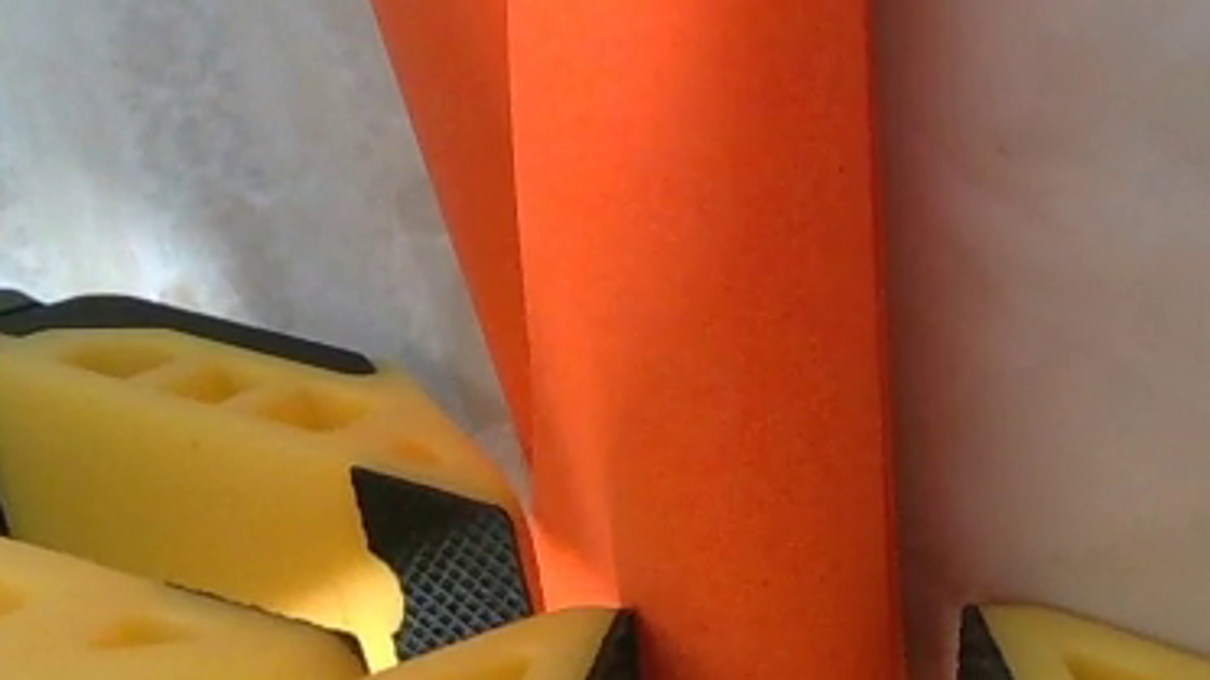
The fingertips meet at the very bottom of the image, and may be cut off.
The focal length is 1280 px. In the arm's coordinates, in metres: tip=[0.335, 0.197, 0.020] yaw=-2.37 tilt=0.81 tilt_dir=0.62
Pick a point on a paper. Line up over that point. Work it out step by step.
Paper: pixel (697, 43)
Spot straight below the gripper: (802, 670)
Error right in the picture ≈ 0.001 m
Error up in the picture ≈ 0.048 m
Picture right, in the arm's axes = (cos(yaw), sin(yaw)) = (cos(-2.37), sin(-2.37)) = (-0.717, -0.697)
Picture up, in the arm's axes = (-sin(yaw), cos(yaw)) = (0.697, -0.717)
Move = error right · picture right + error up · picture up = 0.001 · (-0.717, -0.697) + 0.048 · (0.697, -0.717) = (0.033, -0.035) m
New position = tip + move = (0.335, 0.197) + (0.033, -0.035) = (0.368, 0.162) m
Distance to move = √(0.033² + (-0.035)²) = 0.048 m
Lined up already (within 0.02 m)? 0.048 ≥ 0.02, so no
